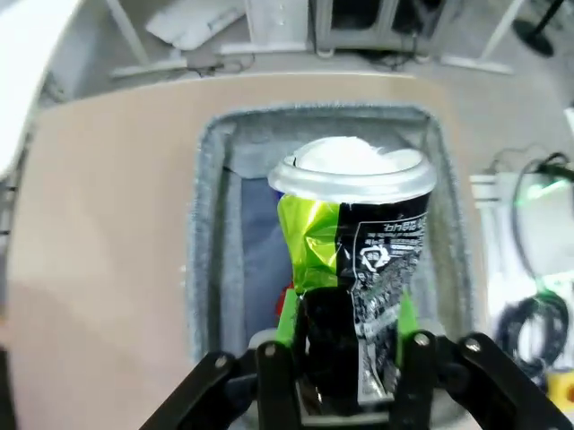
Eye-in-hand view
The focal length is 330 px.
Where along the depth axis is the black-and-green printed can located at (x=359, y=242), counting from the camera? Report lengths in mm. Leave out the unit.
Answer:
91
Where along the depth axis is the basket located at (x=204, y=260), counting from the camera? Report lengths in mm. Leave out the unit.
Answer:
252
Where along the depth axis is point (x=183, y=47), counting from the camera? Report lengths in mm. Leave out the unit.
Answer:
1321
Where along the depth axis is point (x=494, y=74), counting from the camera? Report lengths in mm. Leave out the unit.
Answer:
1301
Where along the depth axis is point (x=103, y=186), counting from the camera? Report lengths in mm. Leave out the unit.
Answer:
345
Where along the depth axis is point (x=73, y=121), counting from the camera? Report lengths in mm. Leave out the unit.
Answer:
375
